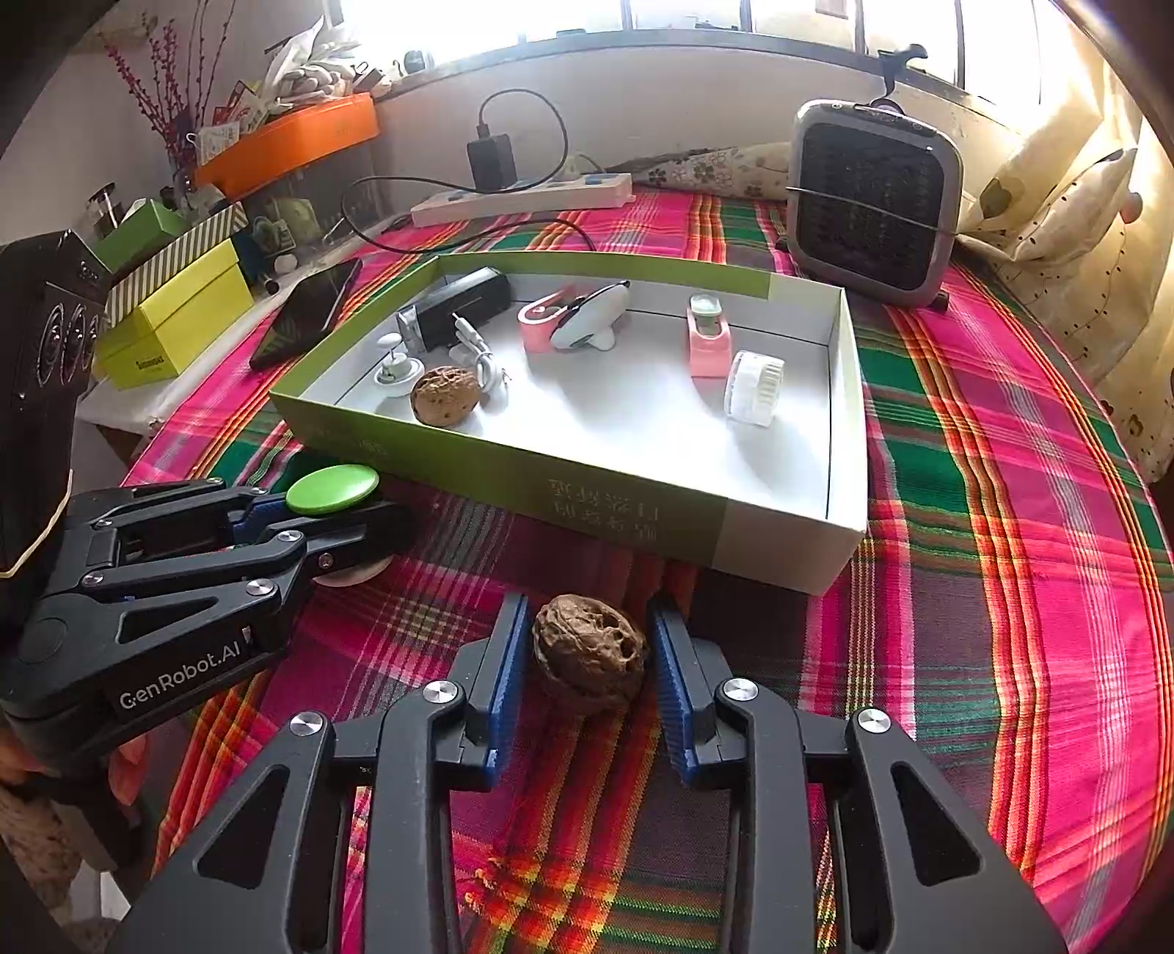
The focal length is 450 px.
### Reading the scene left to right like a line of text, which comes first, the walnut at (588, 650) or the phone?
The phone.

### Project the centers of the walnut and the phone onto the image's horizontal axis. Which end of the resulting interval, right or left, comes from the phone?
Left.

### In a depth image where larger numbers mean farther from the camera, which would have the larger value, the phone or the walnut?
The phone.

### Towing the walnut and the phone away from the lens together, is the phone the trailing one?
No.

